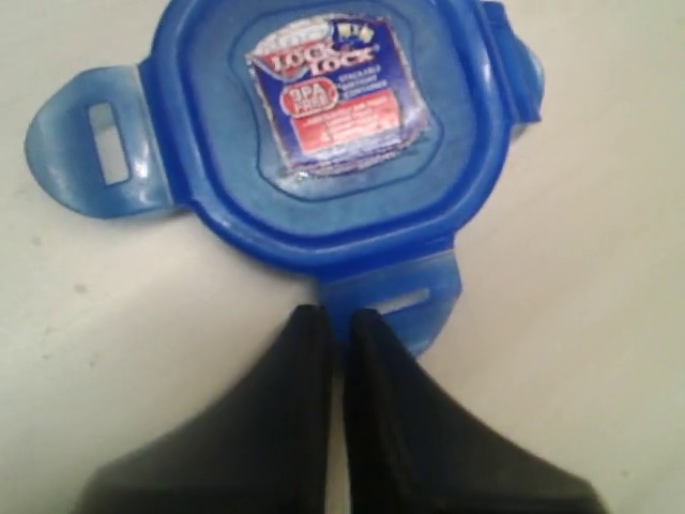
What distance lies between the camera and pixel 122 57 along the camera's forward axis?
0.397 feet

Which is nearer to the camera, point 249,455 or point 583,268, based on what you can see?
point 249,455

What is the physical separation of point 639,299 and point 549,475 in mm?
96

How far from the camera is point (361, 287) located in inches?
4.66

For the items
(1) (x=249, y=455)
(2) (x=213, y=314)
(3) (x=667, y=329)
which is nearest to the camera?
(1) (x=249, y=455)

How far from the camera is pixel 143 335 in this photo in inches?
4.45

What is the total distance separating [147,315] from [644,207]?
0.127 m

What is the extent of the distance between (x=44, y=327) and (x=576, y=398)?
0.122m

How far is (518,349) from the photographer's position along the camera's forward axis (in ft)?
0.421

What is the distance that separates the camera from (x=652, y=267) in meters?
0.139

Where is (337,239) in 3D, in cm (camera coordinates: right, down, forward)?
(-0.1, 0.1, 11.6)

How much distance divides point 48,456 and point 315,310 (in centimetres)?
6.0

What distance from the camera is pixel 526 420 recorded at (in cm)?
12.6

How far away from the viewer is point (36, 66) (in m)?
0.117

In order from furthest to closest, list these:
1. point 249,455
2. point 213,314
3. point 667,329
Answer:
point 667,329, point 213,314, point 249,455

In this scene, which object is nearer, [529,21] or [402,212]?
[402,212]

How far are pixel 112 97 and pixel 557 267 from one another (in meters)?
0.112

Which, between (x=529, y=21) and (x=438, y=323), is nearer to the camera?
(x=438, y=323)

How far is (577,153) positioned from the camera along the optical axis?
5.50 inches

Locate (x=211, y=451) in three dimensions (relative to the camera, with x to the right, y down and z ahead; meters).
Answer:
(-0.015, 0.025, 0.062)

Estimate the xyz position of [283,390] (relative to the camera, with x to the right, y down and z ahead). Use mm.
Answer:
(-9, 24, 80)

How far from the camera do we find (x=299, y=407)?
75 mm

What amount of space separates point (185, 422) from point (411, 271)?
59 millimetres
